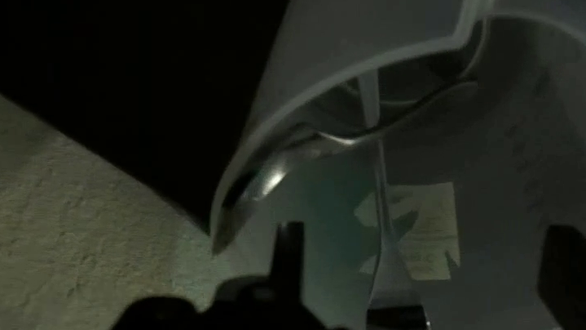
Am I right that the surface at [559, 112] is closer to the camera than the surface at [420, 114], or not? (yes/no)
yes
The surface at [355, 205] — depth? Answer in inches.
about 9.6 in
Figure out whether the surface at [456, 182] or the surface at [354, 318] is nearer the camera.
the surface at [354, 318]
Distance of the surface at [521, 299] from the lens? Answer in inches.
about 8.1 in
